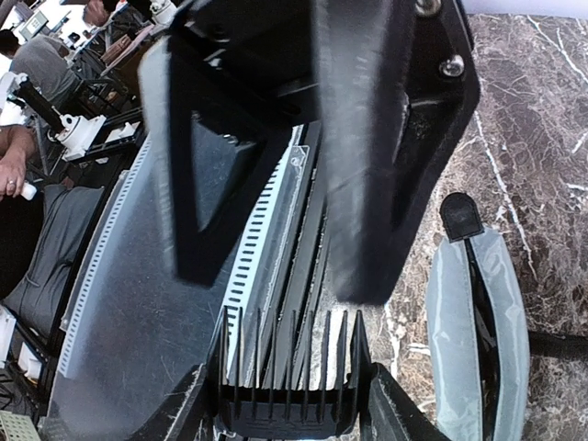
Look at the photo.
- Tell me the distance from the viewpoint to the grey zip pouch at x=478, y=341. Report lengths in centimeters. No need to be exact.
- I'd say 20 centimeters.
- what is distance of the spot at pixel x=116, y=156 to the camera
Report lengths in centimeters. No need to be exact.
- 74 centimeters from the camera.
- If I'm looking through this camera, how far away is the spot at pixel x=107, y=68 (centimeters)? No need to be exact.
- Somewhere near 198 centimeters.
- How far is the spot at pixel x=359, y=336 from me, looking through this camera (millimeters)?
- Estimated at 89 millimeters.
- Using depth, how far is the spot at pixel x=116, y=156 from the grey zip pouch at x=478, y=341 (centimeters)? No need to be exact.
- Straight line: 84 centimeters.
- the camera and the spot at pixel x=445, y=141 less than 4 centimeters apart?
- no
